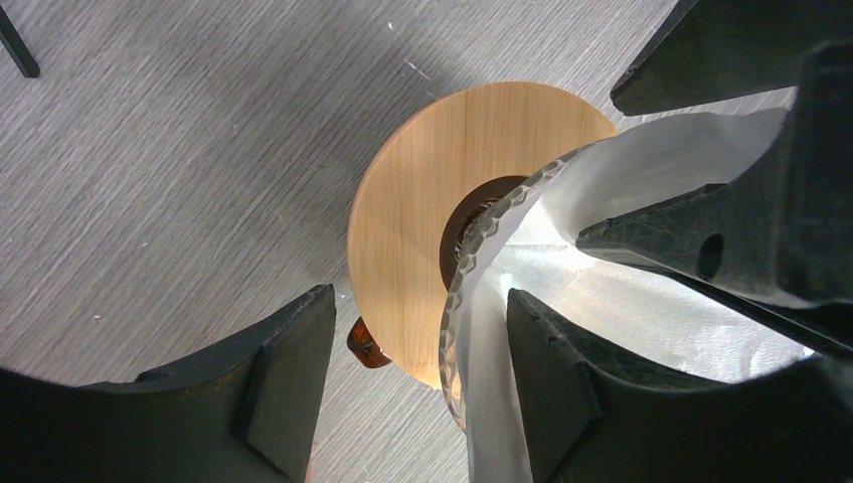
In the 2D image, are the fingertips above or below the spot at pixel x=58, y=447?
above

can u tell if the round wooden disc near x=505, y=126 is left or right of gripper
right

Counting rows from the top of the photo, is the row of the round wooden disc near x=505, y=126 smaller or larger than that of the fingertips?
smaller

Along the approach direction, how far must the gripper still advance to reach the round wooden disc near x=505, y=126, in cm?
4.4 cm

